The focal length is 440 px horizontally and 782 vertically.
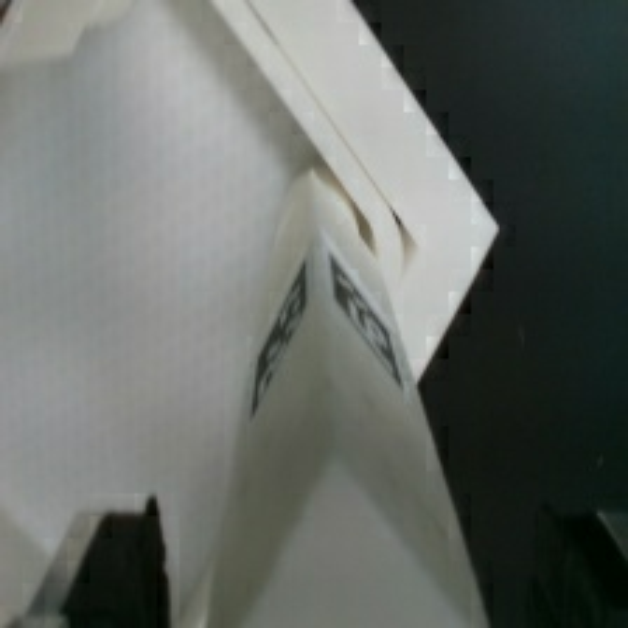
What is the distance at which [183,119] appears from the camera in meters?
0.174

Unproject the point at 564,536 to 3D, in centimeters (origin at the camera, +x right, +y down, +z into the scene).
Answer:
(4.3, 2.3, 7.8)

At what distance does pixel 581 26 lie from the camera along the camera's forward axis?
170mm

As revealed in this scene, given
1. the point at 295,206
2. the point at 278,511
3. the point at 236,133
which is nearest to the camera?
the point at 278,511

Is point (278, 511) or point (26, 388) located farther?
point (26, 388)

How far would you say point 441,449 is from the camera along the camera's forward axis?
0.673 ft

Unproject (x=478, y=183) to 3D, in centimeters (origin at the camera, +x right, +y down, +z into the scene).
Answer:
(6.5, -2.9, 18.1)

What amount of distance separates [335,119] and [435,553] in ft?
0.339

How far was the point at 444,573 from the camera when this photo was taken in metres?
0.062

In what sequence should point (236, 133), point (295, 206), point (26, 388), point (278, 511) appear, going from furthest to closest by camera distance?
point (26, 388)
point (236, 133)
point (295, 206)
point (278, 511)

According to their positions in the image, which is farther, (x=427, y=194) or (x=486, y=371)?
(x=486, y=371)

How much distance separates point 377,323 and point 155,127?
0.364 feet

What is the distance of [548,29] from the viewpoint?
6.70 inches

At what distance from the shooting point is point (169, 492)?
8.12 inches

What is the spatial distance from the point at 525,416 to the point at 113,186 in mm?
186

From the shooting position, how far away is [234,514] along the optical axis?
80mm

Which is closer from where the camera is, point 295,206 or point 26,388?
point 295,206

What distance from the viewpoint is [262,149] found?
0.578ft

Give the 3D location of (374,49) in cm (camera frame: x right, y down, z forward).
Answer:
(1.8, -4.8, 14.5)

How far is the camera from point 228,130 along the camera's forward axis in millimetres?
175

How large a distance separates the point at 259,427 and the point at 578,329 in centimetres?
16.5

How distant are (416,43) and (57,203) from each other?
0.484 feet

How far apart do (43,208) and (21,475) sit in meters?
0.075
